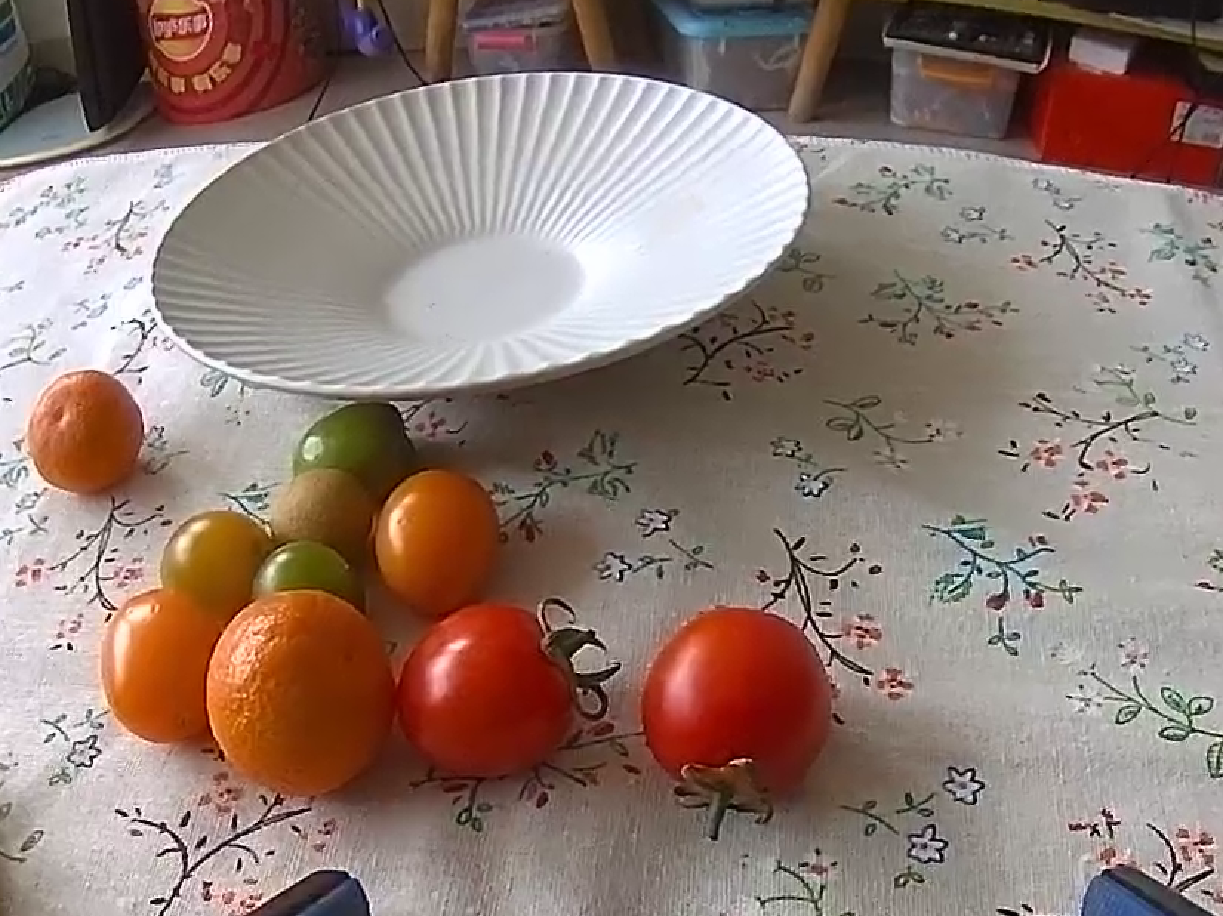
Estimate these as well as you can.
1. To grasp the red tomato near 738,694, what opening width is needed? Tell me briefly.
Probably around 3.8 cm.
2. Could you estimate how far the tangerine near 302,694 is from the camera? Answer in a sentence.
It's about 20.4 cm away.
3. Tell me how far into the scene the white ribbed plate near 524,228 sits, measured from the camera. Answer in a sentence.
That's 36.2 cm.
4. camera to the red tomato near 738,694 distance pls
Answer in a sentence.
The red tomato near 738,694 sits about 21.3 cm away.
